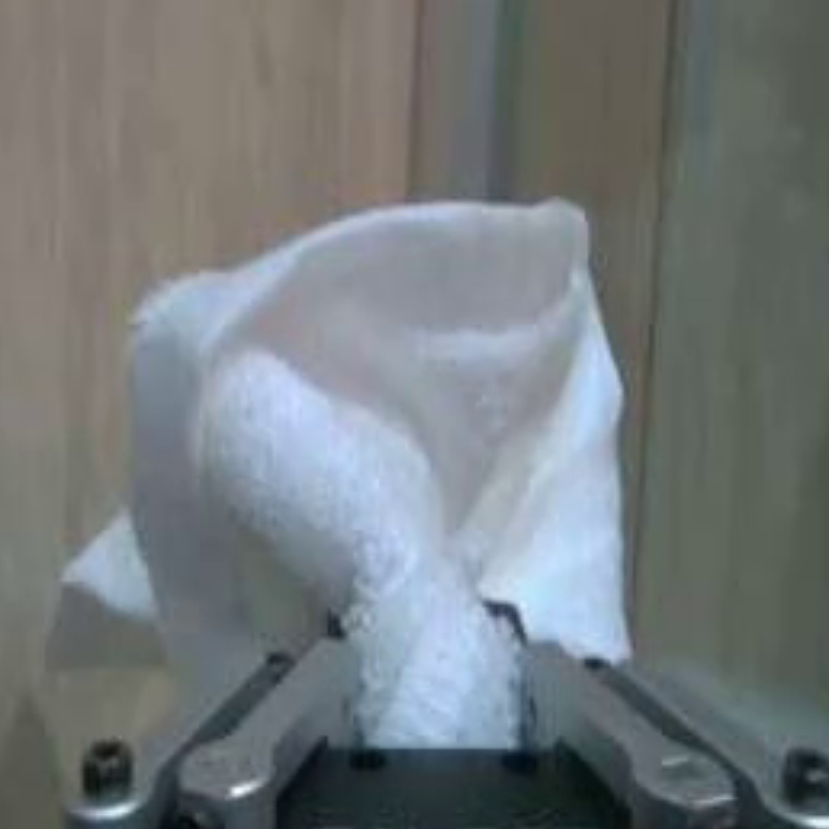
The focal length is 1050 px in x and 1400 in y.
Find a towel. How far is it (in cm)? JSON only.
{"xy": [387, 470], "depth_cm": 19.6}
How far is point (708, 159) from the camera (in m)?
0.497
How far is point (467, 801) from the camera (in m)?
0.141
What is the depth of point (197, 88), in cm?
35.3
